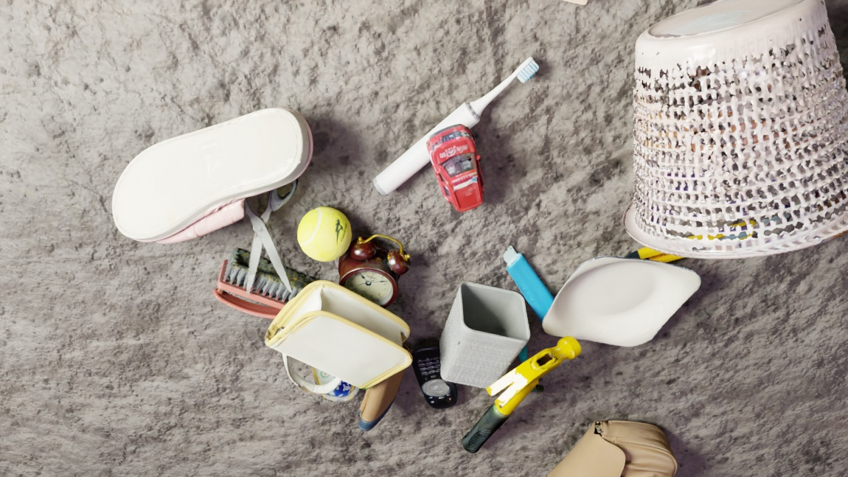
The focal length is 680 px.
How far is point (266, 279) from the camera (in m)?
0.849
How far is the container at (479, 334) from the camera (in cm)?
89.9
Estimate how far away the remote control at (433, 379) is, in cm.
99.1
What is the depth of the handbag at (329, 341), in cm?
87.1
